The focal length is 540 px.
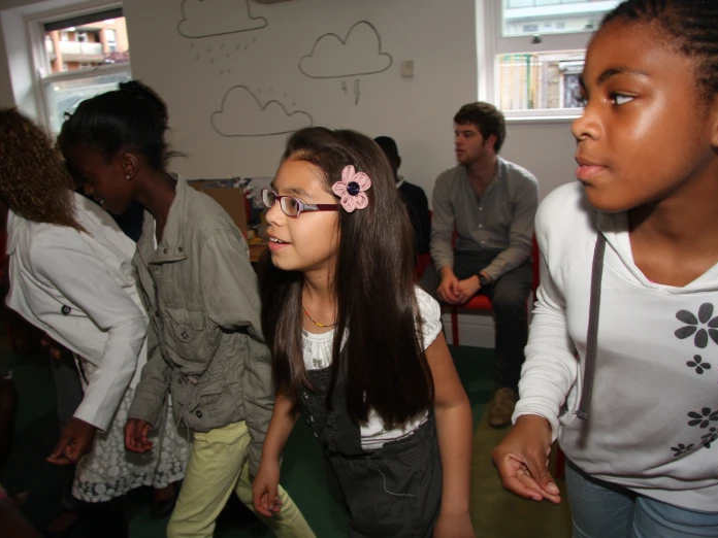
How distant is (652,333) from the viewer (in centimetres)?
88

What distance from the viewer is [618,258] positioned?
931mm

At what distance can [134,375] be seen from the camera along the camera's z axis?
176 cm

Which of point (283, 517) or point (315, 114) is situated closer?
point (283, 517)

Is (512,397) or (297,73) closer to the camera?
(512,397)

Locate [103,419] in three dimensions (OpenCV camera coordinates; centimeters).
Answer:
(-71, 42, 151)

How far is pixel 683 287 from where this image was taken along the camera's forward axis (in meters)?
0.86

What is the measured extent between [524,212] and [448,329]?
113 centimetres

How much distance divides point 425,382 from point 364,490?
11.7 inches

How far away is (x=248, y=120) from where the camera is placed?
416 centimetres

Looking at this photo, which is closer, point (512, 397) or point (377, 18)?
point (512, 397)

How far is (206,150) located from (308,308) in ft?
11.4

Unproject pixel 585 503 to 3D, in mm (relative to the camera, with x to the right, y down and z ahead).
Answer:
(471, 489, 1123)

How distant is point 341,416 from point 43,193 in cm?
120

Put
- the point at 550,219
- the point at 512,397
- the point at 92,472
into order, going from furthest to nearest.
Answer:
the point at 512,397 → the point at 92,472 → the point at 550,219

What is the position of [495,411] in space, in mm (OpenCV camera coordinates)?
(681, 712, 2690)

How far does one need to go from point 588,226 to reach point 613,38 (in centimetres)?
33

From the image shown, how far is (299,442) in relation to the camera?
2652 millimetres

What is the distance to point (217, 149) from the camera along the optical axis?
434 centimetres

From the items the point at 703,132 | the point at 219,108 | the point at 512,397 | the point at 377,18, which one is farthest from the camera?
the point at 219,108

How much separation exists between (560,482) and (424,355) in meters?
1.45

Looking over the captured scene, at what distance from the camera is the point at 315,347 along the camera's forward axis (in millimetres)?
1238

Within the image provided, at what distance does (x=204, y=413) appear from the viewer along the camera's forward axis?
59.6 inches
